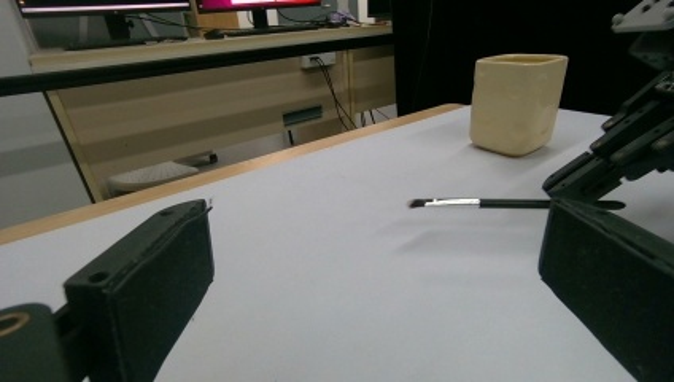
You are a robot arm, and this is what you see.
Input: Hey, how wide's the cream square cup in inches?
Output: Approximately 4.0in.
